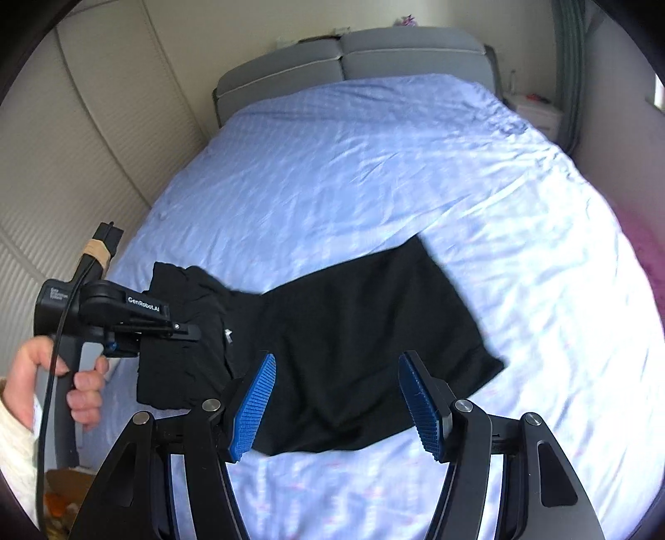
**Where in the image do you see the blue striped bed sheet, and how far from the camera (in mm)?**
[374, 173], 591 mm

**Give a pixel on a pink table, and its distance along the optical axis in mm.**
pink table not visible

